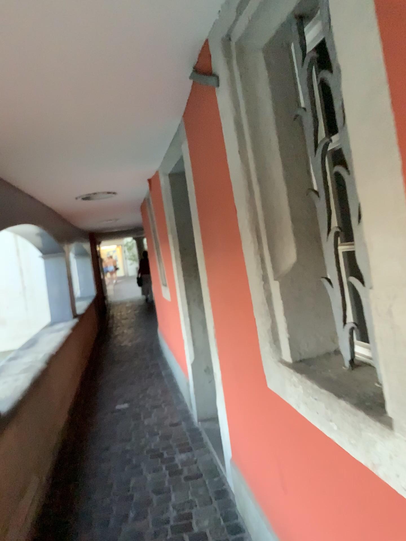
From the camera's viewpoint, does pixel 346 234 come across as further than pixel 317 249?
No

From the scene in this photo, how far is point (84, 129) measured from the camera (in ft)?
7.17

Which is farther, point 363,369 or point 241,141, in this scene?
point 241,141

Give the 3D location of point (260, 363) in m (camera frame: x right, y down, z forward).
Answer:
(0.19, 0.33, 1.53)

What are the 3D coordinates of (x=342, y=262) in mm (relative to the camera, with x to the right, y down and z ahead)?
(354, -6, 1147)

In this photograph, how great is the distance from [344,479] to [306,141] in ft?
2.79

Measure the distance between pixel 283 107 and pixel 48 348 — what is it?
326 centimetres

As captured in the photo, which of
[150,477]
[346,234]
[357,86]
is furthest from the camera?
[150,477]

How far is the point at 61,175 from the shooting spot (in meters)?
3.18

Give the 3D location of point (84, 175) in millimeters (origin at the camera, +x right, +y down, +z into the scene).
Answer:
(-852, -647, 3299)

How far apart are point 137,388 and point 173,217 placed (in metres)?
1.90

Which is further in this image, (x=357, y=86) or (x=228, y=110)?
(x=228, y=110)

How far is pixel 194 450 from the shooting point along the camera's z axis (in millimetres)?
3014

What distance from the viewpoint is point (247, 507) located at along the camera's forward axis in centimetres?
214

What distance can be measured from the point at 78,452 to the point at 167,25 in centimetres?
285

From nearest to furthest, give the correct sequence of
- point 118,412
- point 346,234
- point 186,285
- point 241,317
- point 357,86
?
1. point 357,86
2. point 346,234
3. point 241,317
4. point 186,285
5. point 118,412

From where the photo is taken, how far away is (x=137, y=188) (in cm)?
426

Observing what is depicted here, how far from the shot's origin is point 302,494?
1.33 m

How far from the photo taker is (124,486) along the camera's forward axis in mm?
2654

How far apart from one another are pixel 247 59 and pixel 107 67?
0.52 meters

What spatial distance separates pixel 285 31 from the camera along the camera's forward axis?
1.23 metres

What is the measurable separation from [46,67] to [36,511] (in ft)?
7.32

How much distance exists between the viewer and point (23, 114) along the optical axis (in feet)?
6.13
